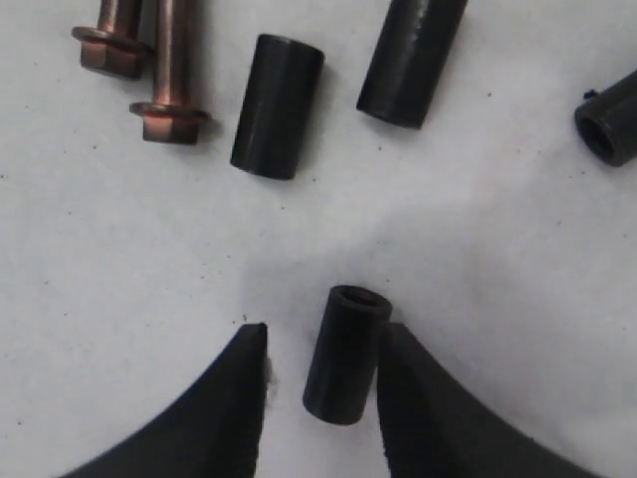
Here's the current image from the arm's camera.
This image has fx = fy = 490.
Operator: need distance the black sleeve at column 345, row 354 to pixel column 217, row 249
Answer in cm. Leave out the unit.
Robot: 4.9
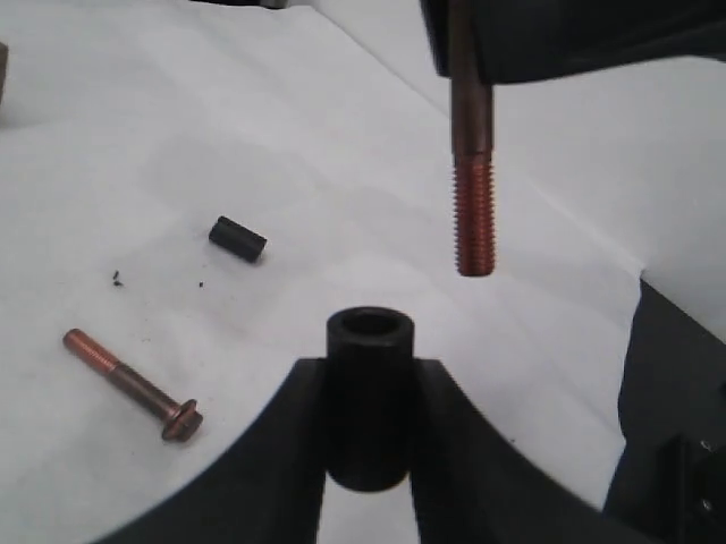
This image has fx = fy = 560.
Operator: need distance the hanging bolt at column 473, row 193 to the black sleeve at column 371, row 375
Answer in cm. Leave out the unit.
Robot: 7.5
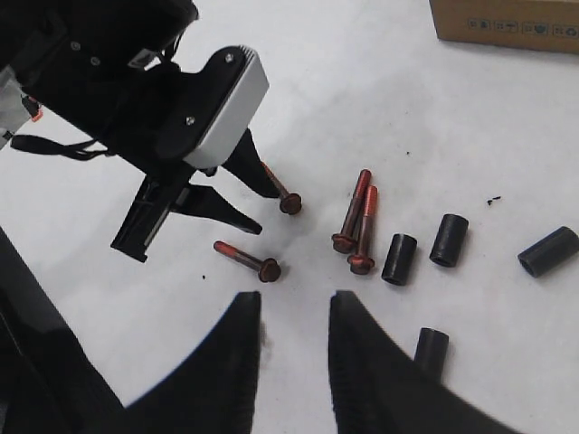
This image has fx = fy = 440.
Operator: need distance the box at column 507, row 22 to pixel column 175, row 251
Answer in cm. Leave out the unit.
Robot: 34.5
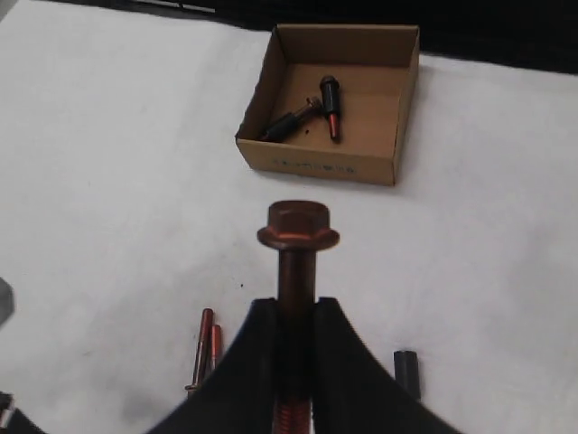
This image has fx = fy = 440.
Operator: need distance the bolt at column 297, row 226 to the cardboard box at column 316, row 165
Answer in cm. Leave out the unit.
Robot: 32.4
